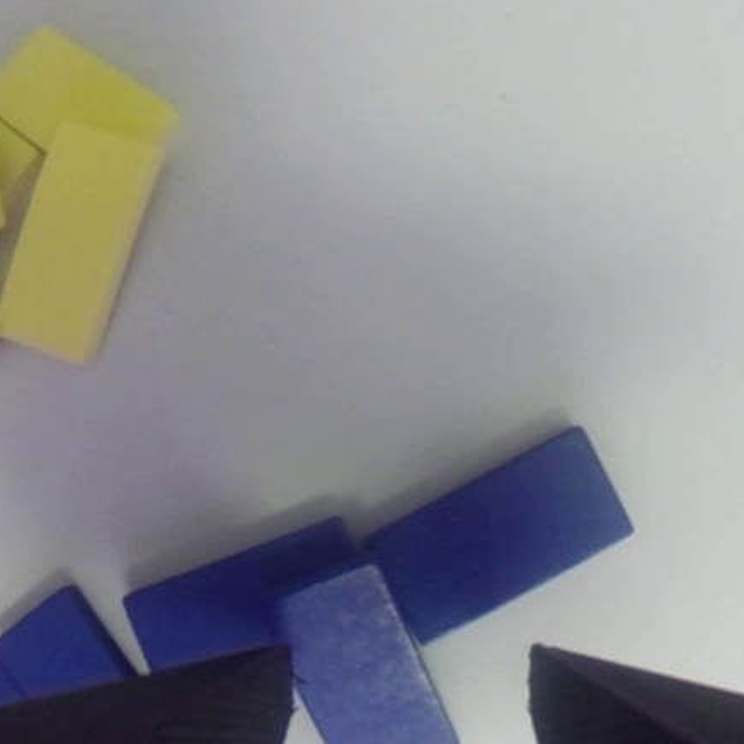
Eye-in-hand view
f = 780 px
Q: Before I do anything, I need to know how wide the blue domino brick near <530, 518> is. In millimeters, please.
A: The blue domino brick near <530, 518> has a width of 21 mm.
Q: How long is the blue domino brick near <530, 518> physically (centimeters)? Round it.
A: A ruler laid along the blue domino brick near <530, 518> would read about 4 cm.
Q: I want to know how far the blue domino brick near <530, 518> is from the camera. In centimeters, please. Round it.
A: The camera sees the blue domino brick near <530, 518> at a depth of 13 cm.
